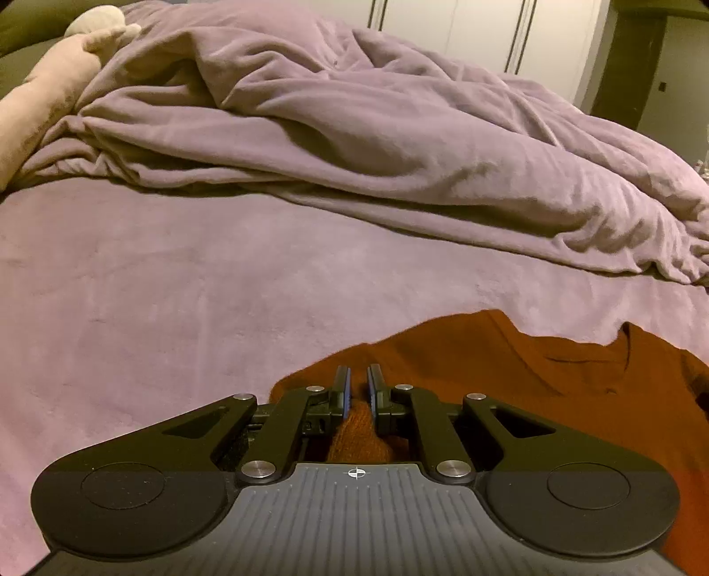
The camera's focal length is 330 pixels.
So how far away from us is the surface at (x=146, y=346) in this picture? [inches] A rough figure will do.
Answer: The surface at (x=146, y=346) lies at roughly 7 in from the camera.
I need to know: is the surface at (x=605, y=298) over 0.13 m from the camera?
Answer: Yes.
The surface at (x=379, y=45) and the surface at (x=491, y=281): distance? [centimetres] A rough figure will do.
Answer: The straight-line distance between the surface at (x=379, y=45) and the surface at (x=491, y=281) is 63 cm.
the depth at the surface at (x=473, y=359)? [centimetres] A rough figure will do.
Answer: The surface at (x=473, y=359) appears at a camera distance of 20 cm.
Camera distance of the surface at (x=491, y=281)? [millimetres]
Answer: The estimated depth of the surface at (x=491, y=281) from the camera is 293 mm.
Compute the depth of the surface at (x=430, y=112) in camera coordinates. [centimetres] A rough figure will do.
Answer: Relative to the camera, the surface at (x=430, y=112) sits at a depth of 35 cm.
